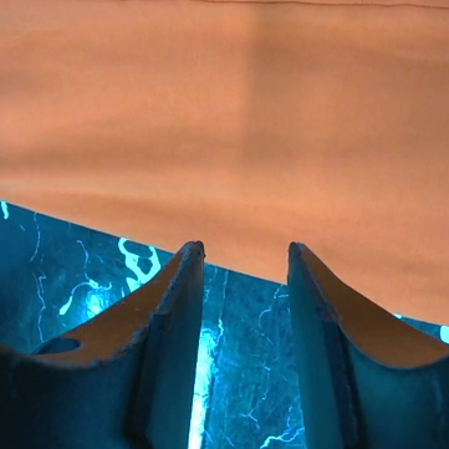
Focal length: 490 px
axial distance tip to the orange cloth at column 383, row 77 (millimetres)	76
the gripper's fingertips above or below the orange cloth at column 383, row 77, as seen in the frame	below
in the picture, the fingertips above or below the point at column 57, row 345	above
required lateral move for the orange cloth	right
